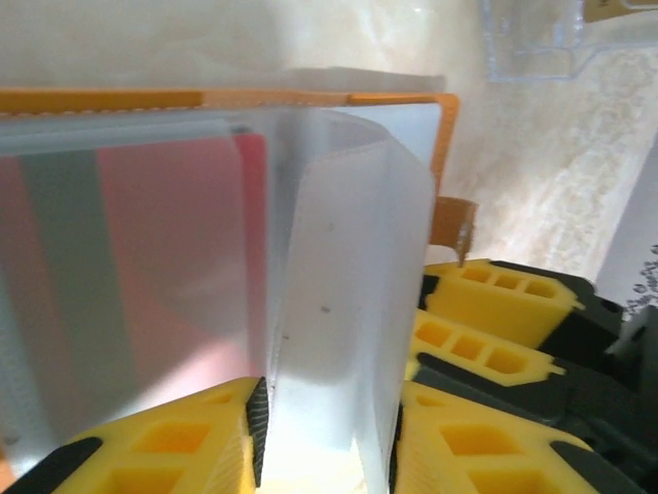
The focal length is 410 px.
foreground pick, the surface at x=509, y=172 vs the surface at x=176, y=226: surface at x=176, y=226
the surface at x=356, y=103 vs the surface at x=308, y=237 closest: surface at x=308, y=237
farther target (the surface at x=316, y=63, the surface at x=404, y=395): surface at x=316, y=63
